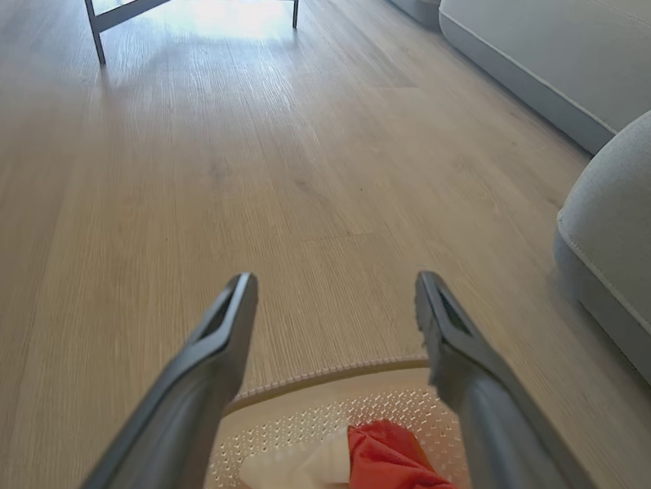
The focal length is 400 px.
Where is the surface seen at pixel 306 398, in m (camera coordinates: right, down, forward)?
(-0.017, 0.136, 0.360)

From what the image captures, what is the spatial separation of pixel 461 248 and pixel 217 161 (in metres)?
0.505

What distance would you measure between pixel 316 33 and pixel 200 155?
85.8cm

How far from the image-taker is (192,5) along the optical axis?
1.473 meters

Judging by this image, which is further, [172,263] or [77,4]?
[77,4]

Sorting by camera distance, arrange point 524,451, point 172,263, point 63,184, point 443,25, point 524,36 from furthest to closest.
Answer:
1. point 443,25
2. point 524,36
3. point 63,184
4. point 172,263
5. point 524,451

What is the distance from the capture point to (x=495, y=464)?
0.062 m

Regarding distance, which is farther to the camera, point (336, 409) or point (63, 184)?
point (63, 184)

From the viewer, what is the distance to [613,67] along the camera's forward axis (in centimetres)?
86.3

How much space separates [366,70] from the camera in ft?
4.050

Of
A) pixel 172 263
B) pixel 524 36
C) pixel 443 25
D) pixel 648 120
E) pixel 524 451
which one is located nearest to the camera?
pixel 524 451

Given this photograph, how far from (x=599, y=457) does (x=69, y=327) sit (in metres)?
0.691

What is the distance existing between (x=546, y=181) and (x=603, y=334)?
1.386 feet

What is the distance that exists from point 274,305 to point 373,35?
50.32 inches

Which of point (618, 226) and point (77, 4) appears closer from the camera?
point (618, 226)

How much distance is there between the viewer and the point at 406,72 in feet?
4.148

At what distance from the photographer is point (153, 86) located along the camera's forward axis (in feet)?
3.285

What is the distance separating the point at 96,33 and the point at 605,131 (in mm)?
1281

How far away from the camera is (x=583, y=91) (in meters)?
0.945

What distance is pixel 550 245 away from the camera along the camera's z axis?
2.442ft

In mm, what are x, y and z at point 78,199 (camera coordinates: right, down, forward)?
(-421, -78, 700)

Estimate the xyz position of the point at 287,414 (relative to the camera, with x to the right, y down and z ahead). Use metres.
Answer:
(-0.033, 0.151, 0.360)

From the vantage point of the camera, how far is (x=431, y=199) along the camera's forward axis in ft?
2.657
